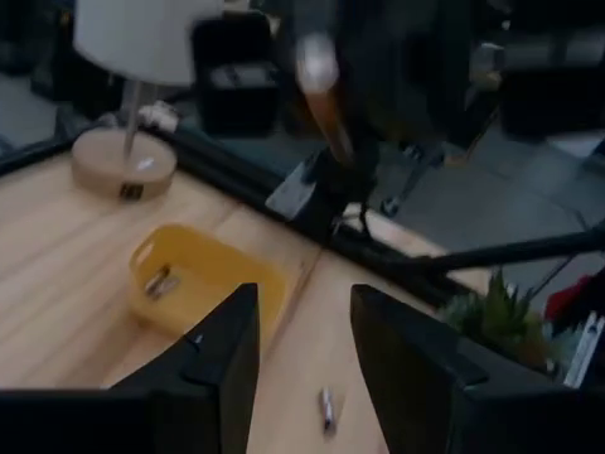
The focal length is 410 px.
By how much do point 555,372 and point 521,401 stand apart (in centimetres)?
60.0

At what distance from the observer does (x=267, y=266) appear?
1.459 feet

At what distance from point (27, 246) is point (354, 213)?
47.1 cm

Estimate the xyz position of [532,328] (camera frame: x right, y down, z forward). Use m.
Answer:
(0.262, 0.116, 0.488)

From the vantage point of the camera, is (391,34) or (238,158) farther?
(238,158)

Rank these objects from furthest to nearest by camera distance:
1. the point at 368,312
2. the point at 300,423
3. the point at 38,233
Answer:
the point at 38,233, the point at 300,423, the point at 368,312

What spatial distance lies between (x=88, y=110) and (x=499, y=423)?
2609mm

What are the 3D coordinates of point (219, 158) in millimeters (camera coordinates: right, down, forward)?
(-141, -117, 685)

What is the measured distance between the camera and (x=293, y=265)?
56.0cm

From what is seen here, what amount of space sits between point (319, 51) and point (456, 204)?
3419mm

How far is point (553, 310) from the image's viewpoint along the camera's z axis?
548 millimetres

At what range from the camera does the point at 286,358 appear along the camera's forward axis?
430 mm

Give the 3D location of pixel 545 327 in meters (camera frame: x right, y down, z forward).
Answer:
(0.279, 0.116, 0.493)

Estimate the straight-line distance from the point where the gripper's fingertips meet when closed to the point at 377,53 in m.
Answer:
0.080

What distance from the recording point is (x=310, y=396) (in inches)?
15.97

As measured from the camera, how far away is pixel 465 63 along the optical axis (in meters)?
0.154

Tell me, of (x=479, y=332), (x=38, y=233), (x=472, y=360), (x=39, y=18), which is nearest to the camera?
(x=472, y=360)

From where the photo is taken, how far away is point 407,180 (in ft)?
10.975

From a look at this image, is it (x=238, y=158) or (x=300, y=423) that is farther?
(x=238, y=158)

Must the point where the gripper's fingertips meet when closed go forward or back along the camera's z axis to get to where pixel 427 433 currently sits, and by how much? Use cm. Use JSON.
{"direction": "back", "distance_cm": 4.1}

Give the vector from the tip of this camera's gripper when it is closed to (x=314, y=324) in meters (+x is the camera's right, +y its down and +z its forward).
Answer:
(0.013, 0.096, 0.376)

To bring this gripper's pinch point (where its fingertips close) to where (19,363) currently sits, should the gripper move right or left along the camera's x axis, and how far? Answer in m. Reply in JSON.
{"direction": "left", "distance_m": 0.233}

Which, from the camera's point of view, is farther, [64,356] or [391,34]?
[64,356]

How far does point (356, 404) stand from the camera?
0.421 meters

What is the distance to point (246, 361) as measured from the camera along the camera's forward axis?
0.079m

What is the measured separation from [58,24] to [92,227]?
2.108 meters

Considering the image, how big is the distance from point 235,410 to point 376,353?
1.36 inches
